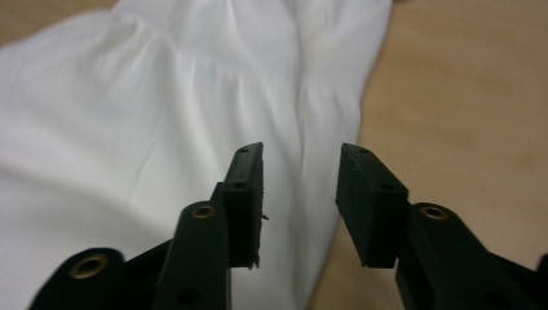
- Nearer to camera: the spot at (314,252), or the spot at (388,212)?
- the spot at (388,212)
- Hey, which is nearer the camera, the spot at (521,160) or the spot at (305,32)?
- the spot at (521,160)
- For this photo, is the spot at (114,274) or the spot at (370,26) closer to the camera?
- the spot at (114,274)
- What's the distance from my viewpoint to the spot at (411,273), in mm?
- 66 millimeters
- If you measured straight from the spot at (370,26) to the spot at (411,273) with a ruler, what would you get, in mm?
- 254 millimeters
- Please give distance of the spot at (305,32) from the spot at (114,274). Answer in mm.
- 258 millimeters
